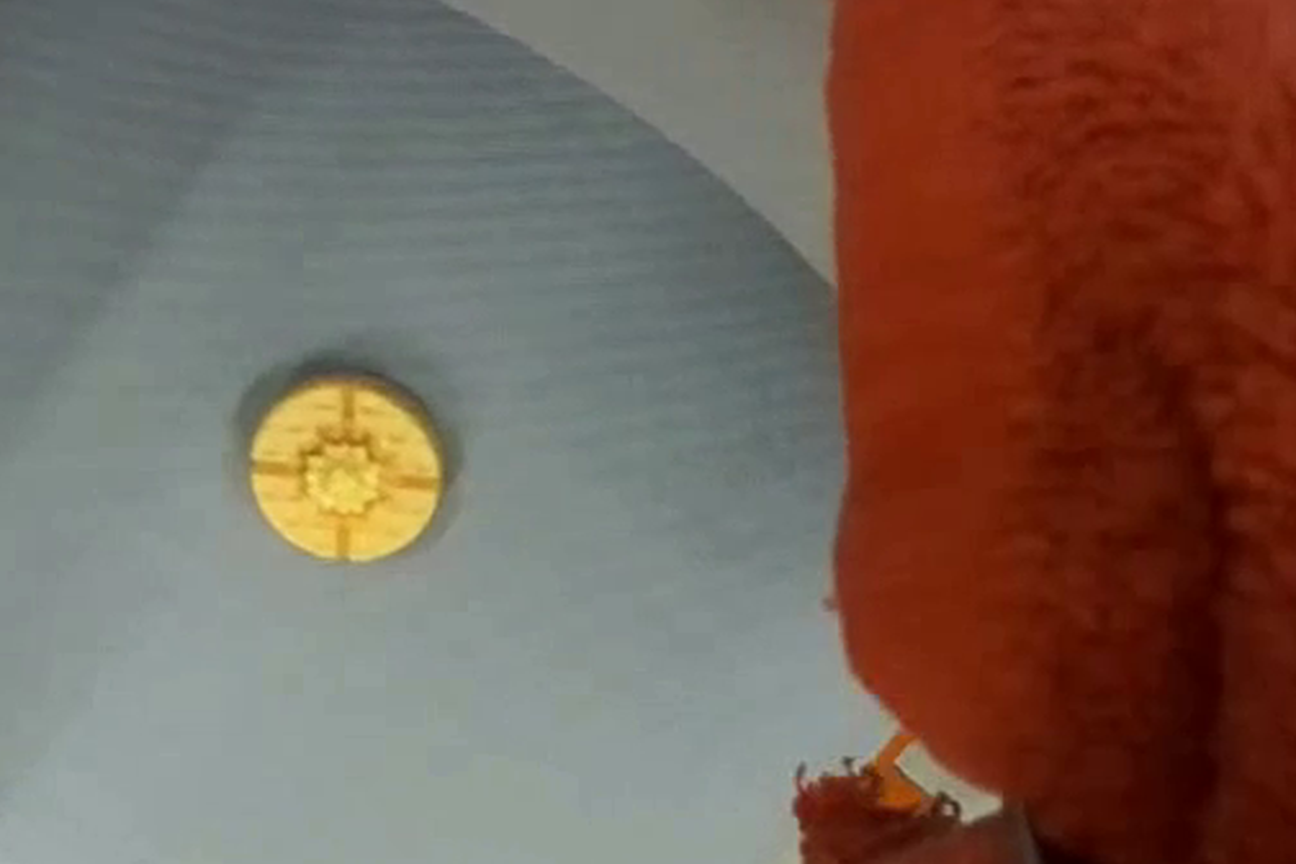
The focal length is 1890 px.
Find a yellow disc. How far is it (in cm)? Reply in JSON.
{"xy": [340, 459], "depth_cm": 70.8}
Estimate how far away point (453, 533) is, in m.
0.740
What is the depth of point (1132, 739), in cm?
14.2
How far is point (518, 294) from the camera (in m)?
0.707
